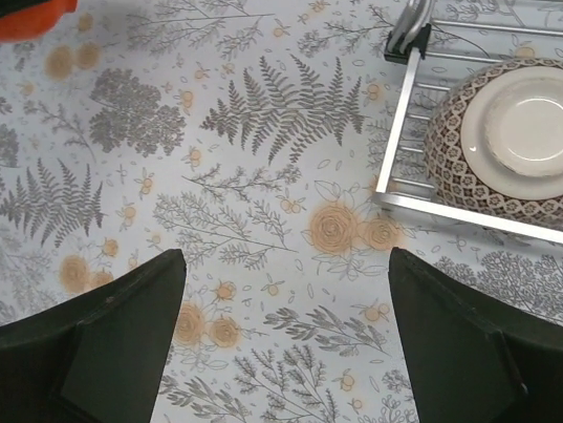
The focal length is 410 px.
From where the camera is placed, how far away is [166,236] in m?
0.410

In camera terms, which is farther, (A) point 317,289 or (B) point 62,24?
(B) point 62,24

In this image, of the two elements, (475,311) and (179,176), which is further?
(179,176)

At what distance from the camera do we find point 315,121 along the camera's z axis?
1.189 feet

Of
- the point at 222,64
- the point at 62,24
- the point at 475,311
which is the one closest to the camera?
the point at 475,311

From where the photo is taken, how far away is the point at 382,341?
1.107ft

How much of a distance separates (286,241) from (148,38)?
258 mm

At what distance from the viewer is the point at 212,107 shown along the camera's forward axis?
15.63 inches

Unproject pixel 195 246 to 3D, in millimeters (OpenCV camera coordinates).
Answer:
(-82, 33, 399)

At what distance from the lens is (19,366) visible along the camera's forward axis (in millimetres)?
61

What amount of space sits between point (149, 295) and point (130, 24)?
0.408m

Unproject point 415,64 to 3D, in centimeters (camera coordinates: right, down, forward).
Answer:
(8.9, -9.8, 27.0)

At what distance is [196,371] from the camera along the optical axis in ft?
1.294

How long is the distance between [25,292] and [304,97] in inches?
15.02

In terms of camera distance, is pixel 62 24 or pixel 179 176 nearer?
pixel 179 176

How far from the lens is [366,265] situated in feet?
1.127

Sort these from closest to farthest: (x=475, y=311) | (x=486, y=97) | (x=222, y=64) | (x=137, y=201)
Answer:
(x=475, y=311) → (x=486, y=97) → (x=222, y=64) → (x=137, y=201)

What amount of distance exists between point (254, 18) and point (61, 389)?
1.244ft

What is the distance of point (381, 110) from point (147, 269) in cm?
27.3

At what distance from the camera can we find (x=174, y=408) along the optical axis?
15.79 inches

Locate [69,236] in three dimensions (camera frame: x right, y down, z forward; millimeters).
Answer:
(-231, 27, 452)

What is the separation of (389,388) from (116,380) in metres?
0.291

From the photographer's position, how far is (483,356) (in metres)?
0.076
